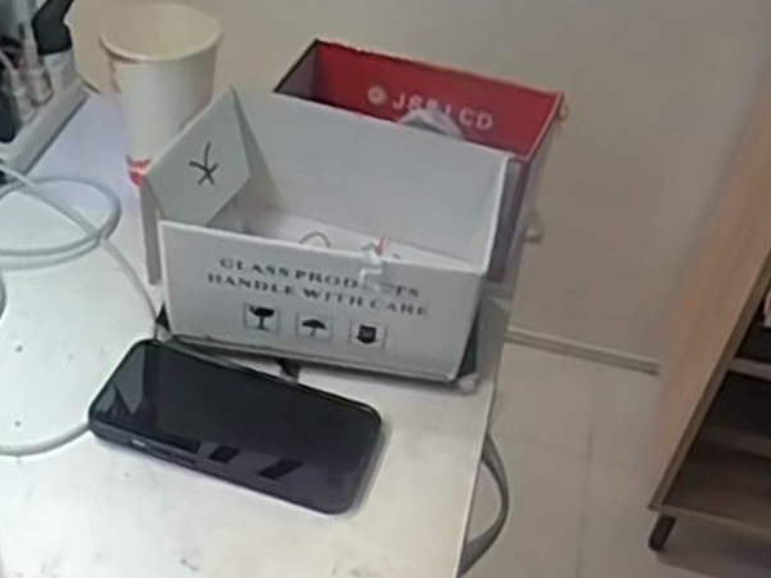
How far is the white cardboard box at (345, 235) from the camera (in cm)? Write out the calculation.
Edges: (139, 194), (491, 258)
True size ≈ 21.0 cm
Size in the image = √((491 - 139)² + (258 - 194)²) = 358 px
Focal length ≈ 1030 px
Distance from the camera = focal length · true size / size in the image = 1030 · 21.0 / 358 = 60.4 cm
